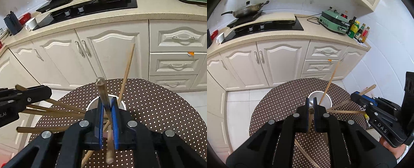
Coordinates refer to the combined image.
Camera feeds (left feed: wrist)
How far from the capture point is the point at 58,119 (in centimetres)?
36.3

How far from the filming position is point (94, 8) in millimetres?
602

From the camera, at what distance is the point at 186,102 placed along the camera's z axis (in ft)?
0.920

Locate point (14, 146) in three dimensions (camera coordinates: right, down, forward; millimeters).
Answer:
(-938, 702, 903)

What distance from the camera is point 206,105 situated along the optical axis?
2.632 ft

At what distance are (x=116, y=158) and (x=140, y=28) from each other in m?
0.557

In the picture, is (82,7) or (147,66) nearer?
(82,7)

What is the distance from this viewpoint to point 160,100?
0.313 metres

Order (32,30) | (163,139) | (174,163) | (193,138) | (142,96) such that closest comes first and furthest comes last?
(174,163) → (163,139) → (193,138) → (142,96) → (32,30)

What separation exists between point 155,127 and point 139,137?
0.248 metres

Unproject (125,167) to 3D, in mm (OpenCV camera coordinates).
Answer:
(51, 205, 237)

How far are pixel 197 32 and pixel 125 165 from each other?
66.8cm

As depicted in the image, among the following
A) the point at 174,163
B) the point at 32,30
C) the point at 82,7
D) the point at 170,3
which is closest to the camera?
the point at 174,163

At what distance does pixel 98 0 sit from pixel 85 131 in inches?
29.35

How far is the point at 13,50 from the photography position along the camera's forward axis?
0.873 m

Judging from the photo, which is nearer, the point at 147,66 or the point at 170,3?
the point at 170,3

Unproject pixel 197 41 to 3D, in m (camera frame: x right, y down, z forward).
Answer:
(0.528, -0.220, 0.493)

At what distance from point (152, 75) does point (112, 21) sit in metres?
0.495

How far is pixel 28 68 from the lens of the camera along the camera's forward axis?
1087 millimetres

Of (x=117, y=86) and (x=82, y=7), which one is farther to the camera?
(x=82, y=7)

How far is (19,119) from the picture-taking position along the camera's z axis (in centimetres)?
103.5

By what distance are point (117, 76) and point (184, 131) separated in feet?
2.317

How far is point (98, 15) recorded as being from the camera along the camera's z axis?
1.775ft
